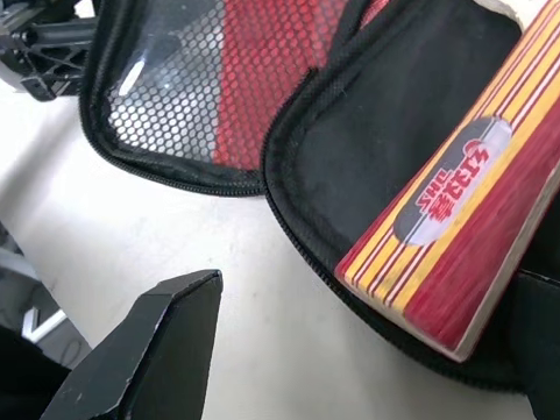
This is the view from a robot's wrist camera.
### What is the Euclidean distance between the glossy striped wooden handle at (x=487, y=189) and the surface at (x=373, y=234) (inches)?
About 1 inch.

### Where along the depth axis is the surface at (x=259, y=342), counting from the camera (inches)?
About 6 inches from the camera.

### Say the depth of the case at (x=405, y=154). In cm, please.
The case at (x=405, y=154) sits about 13 centimeters away.

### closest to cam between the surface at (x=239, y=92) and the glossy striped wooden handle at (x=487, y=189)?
It's the glossy striped wooden handle at (x=487, y=189).

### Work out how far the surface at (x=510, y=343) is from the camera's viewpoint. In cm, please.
The camera is 10 centimeters from the surface at (x=510, y=343).

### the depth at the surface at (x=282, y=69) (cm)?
That's 18 centimeters.

